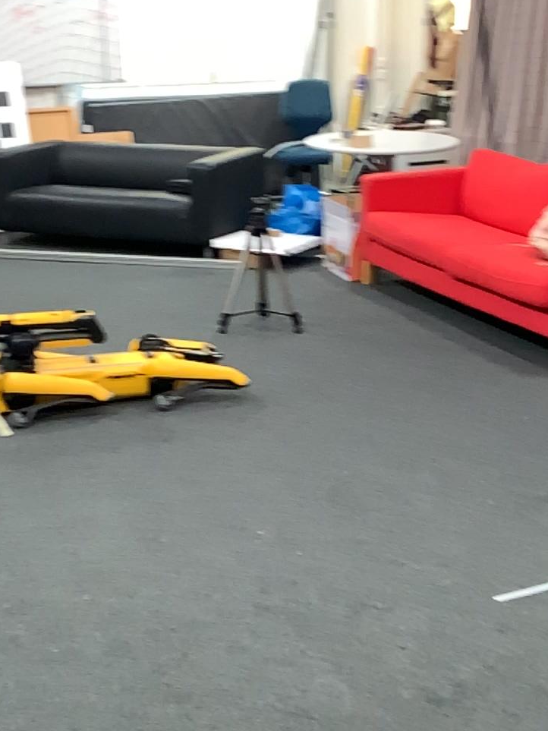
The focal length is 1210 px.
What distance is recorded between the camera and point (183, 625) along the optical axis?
327 centimetres

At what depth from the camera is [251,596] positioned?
11.2 feet

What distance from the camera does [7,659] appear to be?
10.2 feet

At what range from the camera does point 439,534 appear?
150 inches

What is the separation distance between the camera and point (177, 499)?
13.3 feet

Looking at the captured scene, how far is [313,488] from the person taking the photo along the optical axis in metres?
4.16

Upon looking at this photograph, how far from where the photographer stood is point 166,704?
290 centimetres

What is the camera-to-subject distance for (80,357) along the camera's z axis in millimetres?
4945
